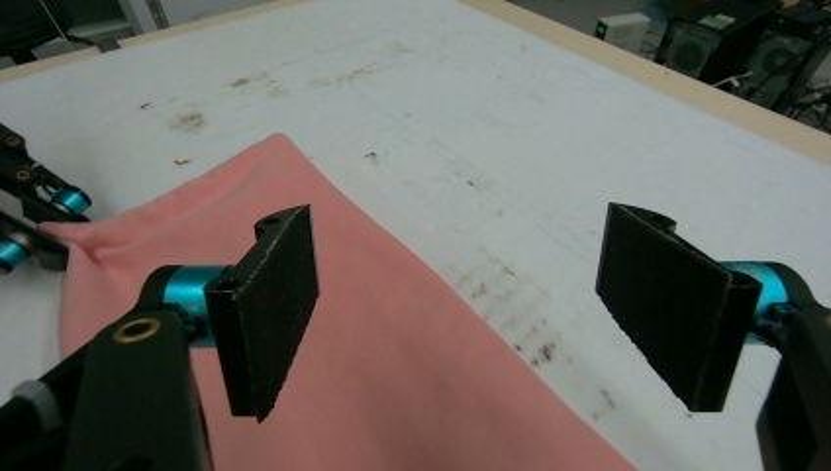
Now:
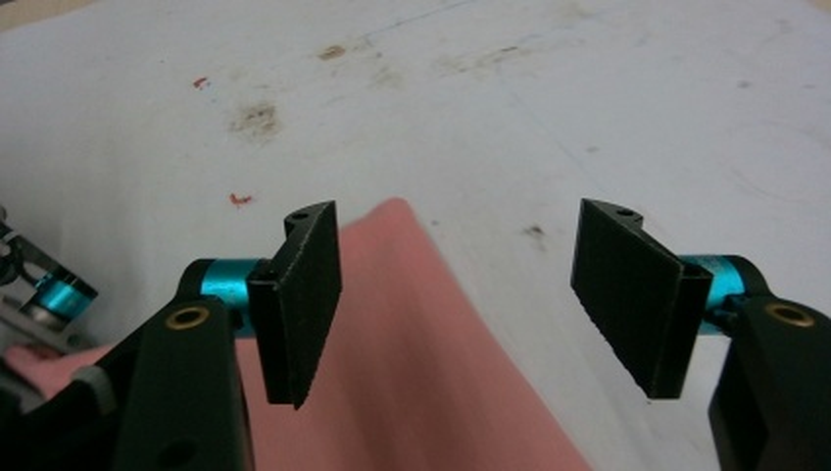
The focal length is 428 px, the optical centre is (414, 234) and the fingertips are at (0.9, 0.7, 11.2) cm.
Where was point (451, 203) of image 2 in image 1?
[321, 148]
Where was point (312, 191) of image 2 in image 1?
[231, 153]
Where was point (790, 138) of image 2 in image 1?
[522, 99]
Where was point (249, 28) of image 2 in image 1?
[179, 74]
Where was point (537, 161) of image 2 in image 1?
[374, 123]
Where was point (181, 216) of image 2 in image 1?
[140, 175]
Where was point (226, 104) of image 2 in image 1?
[166, 116]
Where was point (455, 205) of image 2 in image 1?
[324, 148]
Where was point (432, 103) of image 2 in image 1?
[308, 102]
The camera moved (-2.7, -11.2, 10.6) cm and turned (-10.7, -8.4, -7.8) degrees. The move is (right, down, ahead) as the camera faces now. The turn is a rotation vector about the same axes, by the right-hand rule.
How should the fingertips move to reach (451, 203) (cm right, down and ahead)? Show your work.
Match in image 1: (321, 148)
Lens distortion: small
With the camera's turn undone = (321, 148) rotated by (10.7, 8.4, 7.8) degrees = (400, 55)
Disparity in y = 55 - 203 = -148 px
Pixels from centre = 55 - 234 = -179 px
Depth = (focal length * move down - pixels from centre * move ahead) / disparity = (428 * (-11.2) - (-179) * 10.6) / (-148) = (-4793.6 - (-1897.4)) / (-148) = -2896.2 / (-148) = 19.6 cm
Right of the camera = (x - centre x) * depth / focal length = (451 - 414) * 19.6 / 428 = 1.7 cm
Down from the camera = (y - centre y) * depth / focal length = (203 - 234) * 19.6 / 428 = -1.4 cm
From the fingertips = (right, down, depth) - fingertips = (1.7, -1.4, 19.6) - (0.9, 0.7, 11.2) = (0.8, -2.1, 8.4) cm
Between the fingers? no
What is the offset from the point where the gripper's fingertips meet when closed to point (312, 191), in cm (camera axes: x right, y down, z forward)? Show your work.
Match in image 1: (231, 153)
Lens distortion: small
With the camera's turn undone = (231, 153) rotated by (10.7, 8.4, 7.8) degrees = (311, 52)
Disparity in y = 52 - 191 = -139 px
Pixels from centre = 52 - 234 = -182 px
Depth = (focal length * move down - pixels from centre * move ahead) / disparity = (428 * (-11.2) - (-182) * 10.6) / (-139) = (-4793.6 - (-1929.2)) / (-139) = -2864.4 / (-139) = 20.6 cm
Right of the camera = (x - centre x) * depth / focal length = (312 - 414) * 20.6 / 428 = -4.9 cm
Down from the camera = (y - centre y) * depth / focal length = (191 - 234) * 20.6 / 428 = -2.1 cm
From the fingertips = (right, down, depth) - fingertips = (-4.9, -2.1, 20.6) - (0.9, 0.7, 11.2) = (-5.8, -2.8, 9.4) cm
Between the fingers? no
